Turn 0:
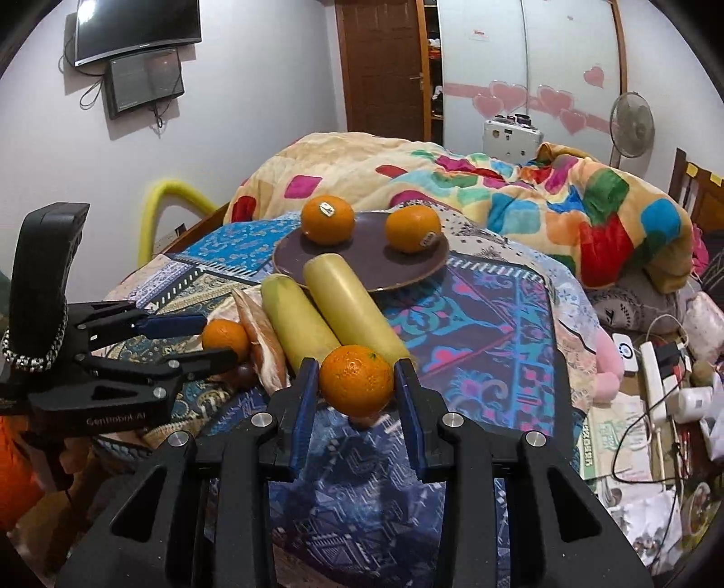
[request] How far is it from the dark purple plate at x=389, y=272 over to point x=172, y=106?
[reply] Roughly 147.6 cm.
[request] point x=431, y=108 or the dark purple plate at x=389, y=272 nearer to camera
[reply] The dark purple plate at x=389, y=272.
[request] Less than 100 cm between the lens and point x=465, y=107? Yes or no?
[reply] No.
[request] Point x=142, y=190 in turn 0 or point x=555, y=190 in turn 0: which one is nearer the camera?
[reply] Point x=555, y=190 in turn 0.
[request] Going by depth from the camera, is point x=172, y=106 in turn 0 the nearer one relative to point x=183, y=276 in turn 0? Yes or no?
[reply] No.
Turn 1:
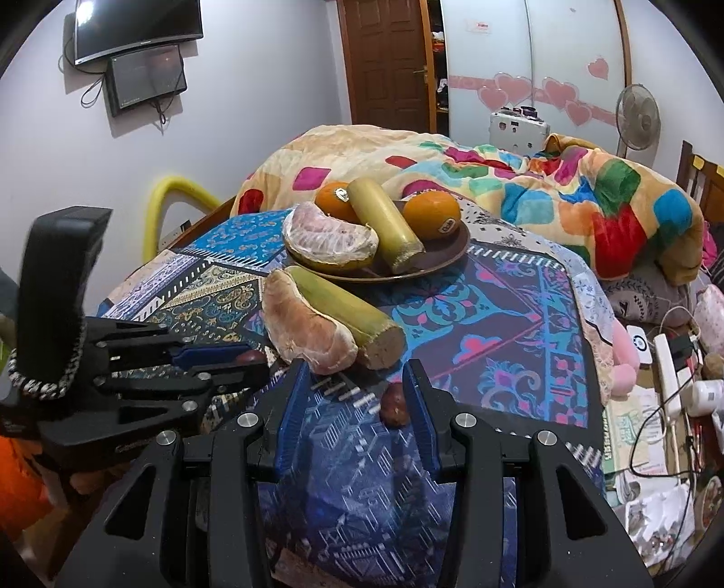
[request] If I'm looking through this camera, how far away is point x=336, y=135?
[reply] Roughly 76.7 cm.
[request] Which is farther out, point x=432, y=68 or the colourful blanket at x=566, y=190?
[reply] Point x=432, y=68.
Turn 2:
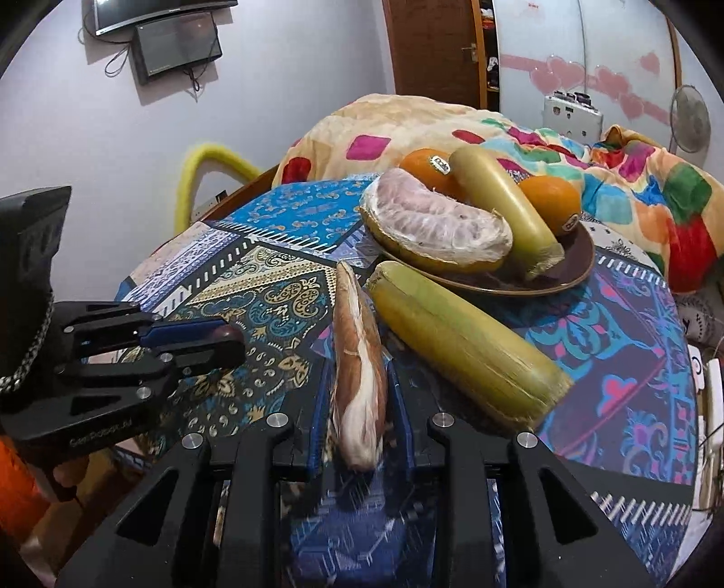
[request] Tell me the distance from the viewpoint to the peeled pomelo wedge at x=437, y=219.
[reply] Roughly 15.8 cm.
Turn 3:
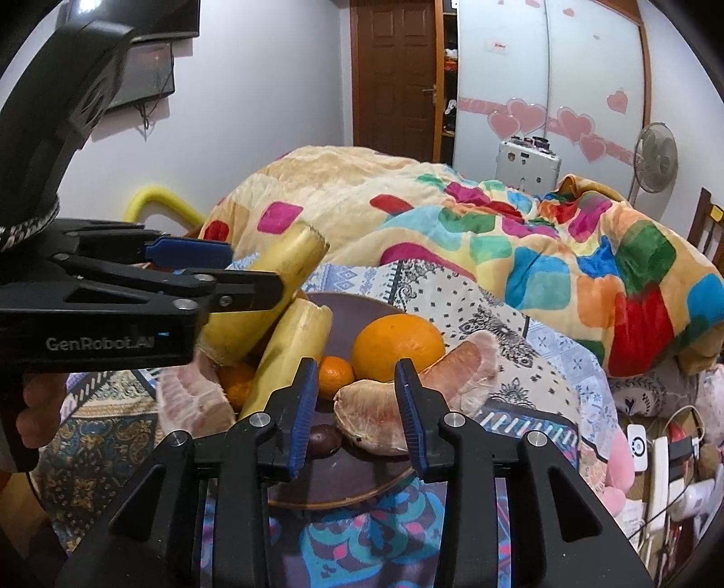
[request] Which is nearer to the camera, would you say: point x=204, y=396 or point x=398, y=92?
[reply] Point x=204, y=396.
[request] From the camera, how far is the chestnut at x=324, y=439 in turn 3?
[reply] Roughly 15.4 cm.
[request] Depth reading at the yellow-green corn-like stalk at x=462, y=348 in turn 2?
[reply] Roughly 10.6 cm.
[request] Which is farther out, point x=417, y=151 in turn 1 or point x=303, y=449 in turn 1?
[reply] Point x=417, y=151 in turn 1.
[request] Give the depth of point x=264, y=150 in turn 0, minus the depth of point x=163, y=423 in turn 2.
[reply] 154.6 cm.
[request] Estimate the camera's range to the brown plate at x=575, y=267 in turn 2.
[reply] Roughly 15.1 cm.
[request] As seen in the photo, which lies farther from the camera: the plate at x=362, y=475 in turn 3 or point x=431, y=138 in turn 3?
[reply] Point x=431, y=138 in turn 3.
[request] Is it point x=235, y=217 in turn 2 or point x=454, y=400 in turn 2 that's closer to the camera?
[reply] Point x=454, y=400 in turn 2.
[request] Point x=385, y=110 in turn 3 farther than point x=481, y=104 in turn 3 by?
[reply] Roughly 76.6 cm.
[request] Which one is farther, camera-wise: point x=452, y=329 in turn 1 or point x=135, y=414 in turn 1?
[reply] Point x=452, y=329 in turn 1.
